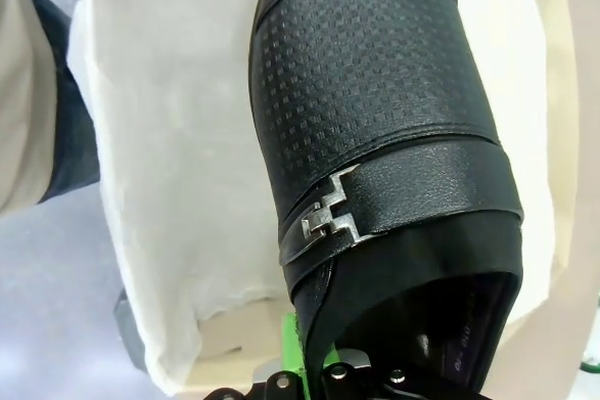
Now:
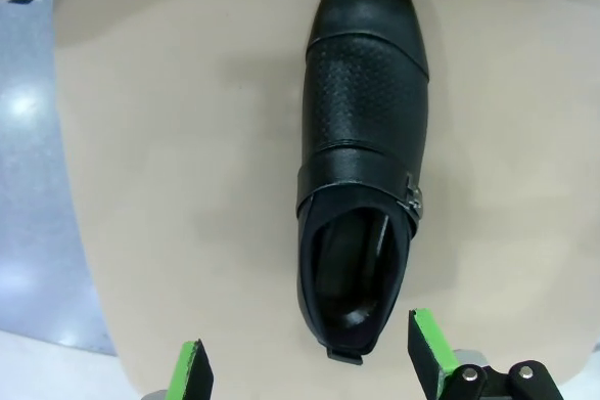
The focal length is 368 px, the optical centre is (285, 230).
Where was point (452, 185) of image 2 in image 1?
hidden
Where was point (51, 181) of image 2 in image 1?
[55, 303]
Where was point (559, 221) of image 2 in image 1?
[511, 391]
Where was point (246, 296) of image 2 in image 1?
out of view
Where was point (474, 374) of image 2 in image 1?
on the gripper
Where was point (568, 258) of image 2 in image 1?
out of view
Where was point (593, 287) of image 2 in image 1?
out of view
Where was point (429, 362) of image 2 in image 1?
on the gripper
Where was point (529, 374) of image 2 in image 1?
on the gripper
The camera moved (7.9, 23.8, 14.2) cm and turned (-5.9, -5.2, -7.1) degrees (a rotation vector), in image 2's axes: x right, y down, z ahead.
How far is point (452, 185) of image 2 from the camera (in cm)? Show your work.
Match in image 1: hidden, so can't triangulate
Estimated depth ≈ 27.8 cm
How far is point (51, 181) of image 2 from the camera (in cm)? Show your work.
Match in image 1: (55, 303)
Lens distortion: too large to triangulate
Estimated depth ≈ 122.5 cm
